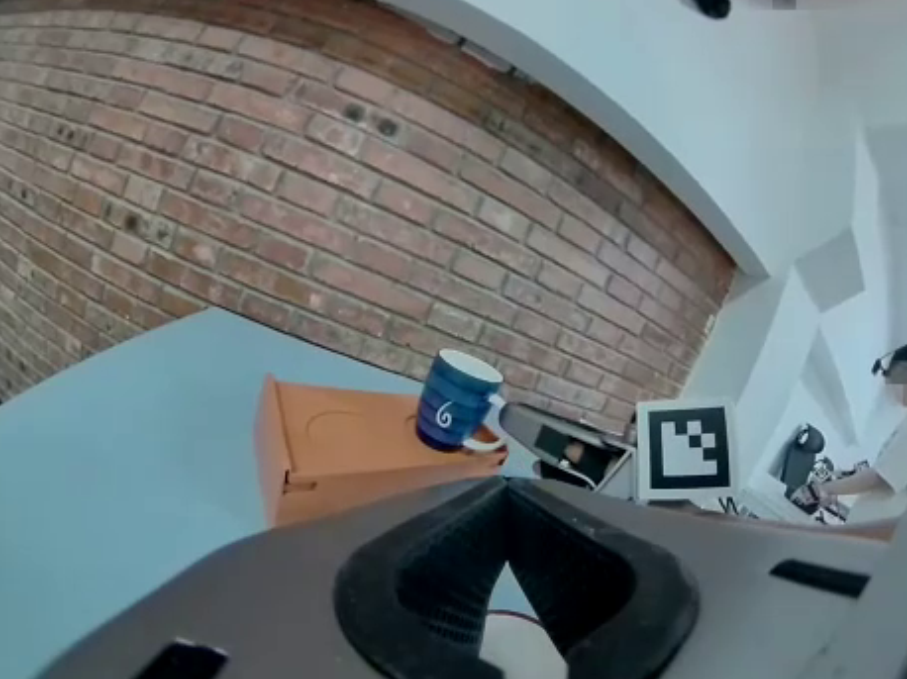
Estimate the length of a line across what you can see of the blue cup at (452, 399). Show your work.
True size ≈ 7.9 cm
Edge pixels: (420, 399), (502, 399)
Size in the image = 502 - 420 = 82 px
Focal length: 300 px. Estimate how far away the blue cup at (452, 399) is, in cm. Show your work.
Distance = focal length × true size / size in the image = 300 × 7.9 / 82 = 28.9 cm
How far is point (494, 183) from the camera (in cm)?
56.1
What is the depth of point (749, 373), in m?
0.71
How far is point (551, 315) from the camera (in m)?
0.68
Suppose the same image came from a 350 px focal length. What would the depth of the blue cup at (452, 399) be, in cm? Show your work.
Distance = focal length × true size / size in the image = 350 × 7.9 / 82 = 33.7 cm
